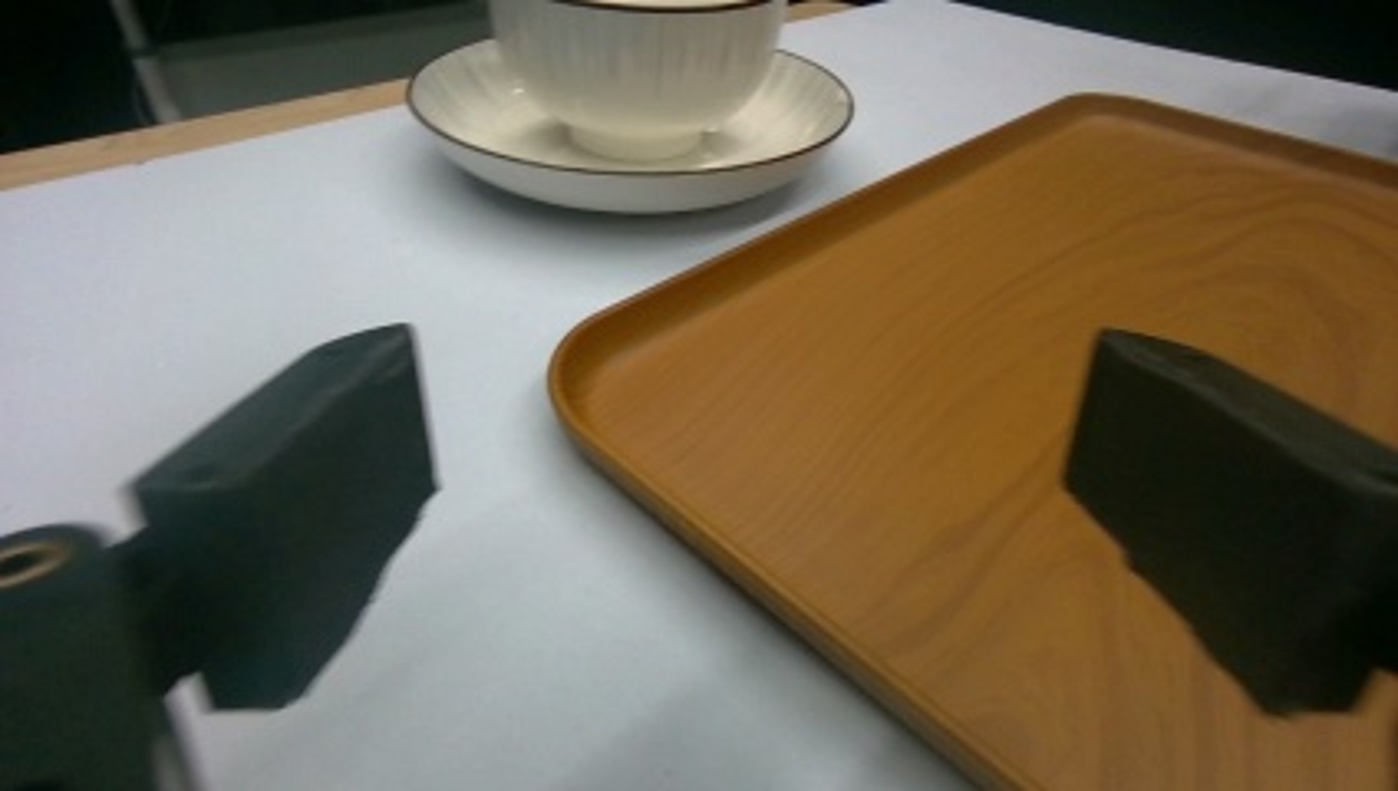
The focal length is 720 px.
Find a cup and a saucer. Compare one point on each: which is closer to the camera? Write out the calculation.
Cup: pixel (638, 70), depth ≈ 24.1 cm
Saucer: pixel (743, 140), depth ≈ 32.1 cm
Depths: 24.1 < 32.1
Answer: cup
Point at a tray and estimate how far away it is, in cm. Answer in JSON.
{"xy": [822, 393], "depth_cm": 19.3}
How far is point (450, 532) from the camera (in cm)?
15.3
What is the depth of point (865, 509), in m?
0.161
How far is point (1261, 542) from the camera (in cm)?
6.8
